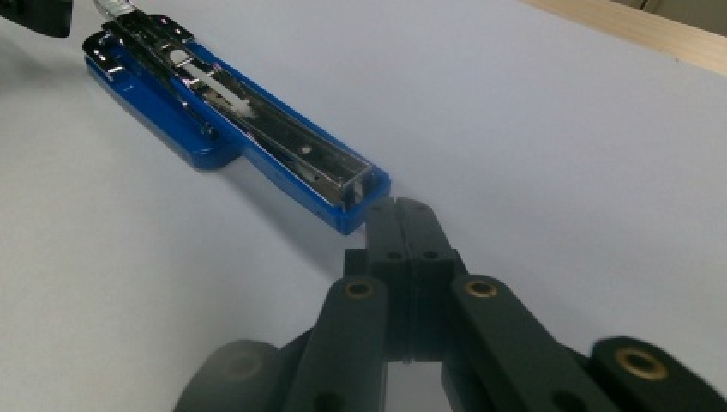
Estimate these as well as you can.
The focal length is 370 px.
(1) Depth reading at point column 402, row 316? Roughly is fine.
Solution: 8 cm
(2) Depth reading at point column 290, row 124? Roughly is fine.
Solution: 14 cm
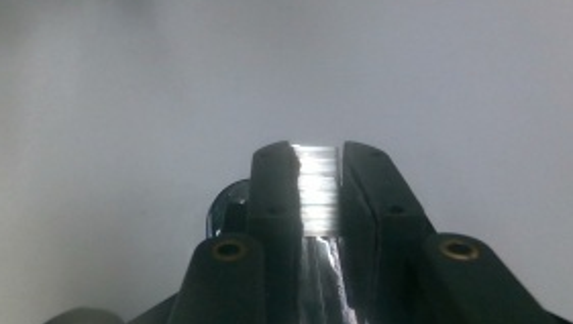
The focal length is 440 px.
(3) Depth reading at point column 255, row 54? Roughly is fine.
Solution: 22 cm
(4) Depth reading at point column 196, row 68? Roughly is fine.
Solution: 21 cm
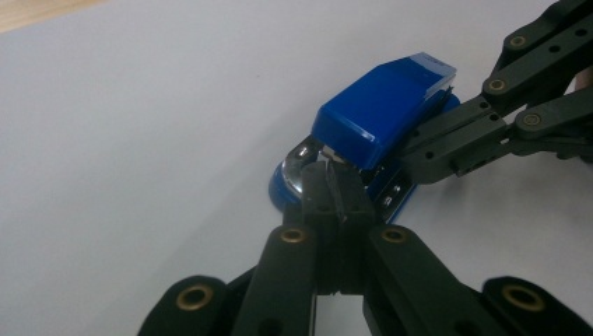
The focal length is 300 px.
(5) Depth reading at point column 221, row 111? Roughly is fine.
Solution: 17 cm
(6) Depth reading at point column 46, row 69? Roughly is fine.
Solution: 18 cm
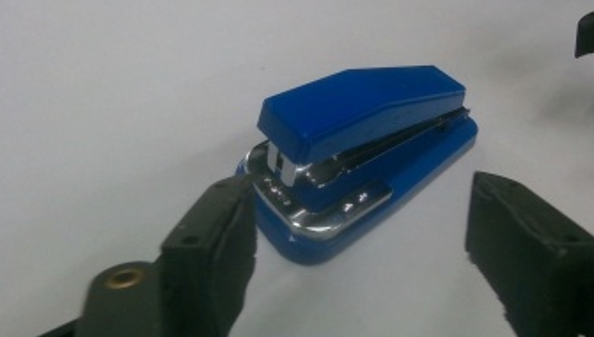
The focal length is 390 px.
(7) Depth reading at point column 309, row 277? Roughly is fine.
Solution: 15 cm
(8) Depth reading at point column 421, row 219? Roughly is fine.
Solution: 17 cm
